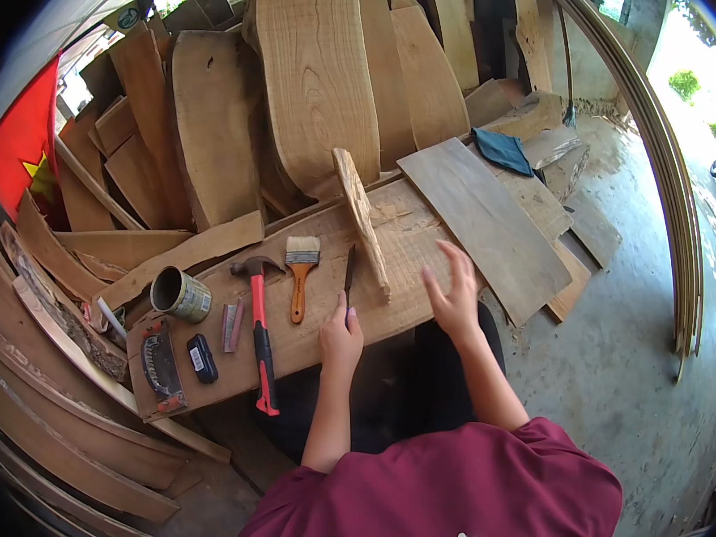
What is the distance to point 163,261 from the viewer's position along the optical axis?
0.631 metres

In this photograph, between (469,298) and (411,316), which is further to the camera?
(411,316)

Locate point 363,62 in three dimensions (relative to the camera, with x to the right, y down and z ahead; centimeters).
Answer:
(0.7, -50.7, 53.9)

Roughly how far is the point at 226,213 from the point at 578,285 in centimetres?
117.3

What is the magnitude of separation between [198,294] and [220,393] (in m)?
0.219

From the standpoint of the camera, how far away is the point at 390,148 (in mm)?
770

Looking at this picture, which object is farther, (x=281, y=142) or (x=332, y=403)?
(x=281, y=142)

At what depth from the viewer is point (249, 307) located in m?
0.559

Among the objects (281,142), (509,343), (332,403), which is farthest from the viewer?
(509,343)

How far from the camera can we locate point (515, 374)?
0.707m

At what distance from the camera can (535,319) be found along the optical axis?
75.6 centimetres

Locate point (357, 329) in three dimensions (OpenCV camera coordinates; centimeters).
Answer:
(-0.1, 10.6, 47.4)

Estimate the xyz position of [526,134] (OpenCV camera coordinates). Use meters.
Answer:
(0.581, -0.479, 0.747)

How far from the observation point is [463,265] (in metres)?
0.388

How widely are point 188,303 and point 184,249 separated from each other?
0.214 meters

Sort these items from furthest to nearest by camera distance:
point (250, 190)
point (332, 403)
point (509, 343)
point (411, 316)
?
point (509, 343) → point (250, 190) → point (411, 316) → point (332, 403)

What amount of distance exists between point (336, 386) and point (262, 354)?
176 mm

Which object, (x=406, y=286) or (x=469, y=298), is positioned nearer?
(x=469, y=298)

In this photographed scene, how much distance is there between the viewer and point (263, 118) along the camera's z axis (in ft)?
1.941

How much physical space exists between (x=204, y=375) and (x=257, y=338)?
0.507ft

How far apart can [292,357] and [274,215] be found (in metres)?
0.397

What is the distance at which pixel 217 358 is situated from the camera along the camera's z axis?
520mm

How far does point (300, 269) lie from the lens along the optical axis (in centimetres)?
57.1
